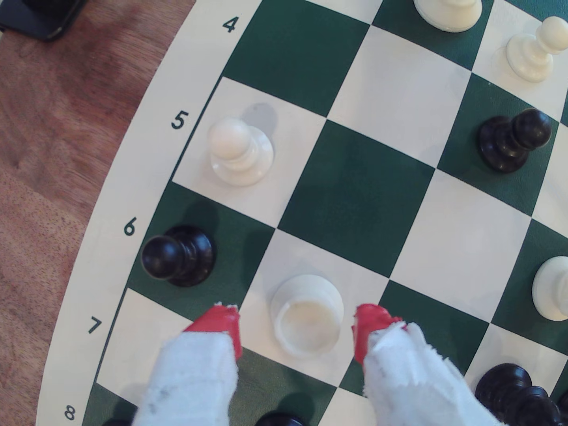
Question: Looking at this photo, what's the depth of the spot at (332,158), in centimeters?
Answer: 14.5 centimeters

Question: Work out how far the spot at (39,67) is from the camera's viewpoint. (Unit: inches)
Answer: 6.1 inches

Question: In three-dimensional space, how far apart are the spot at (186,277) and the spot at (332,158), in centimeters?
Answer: 5.5 centimeters

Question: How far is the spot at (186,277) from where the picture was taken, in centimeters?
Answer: 13.7 centimeters

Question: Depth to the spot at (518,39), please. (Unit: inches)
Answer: 5.4 inches

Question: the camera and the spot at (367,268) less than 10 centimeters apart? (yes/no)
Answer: no

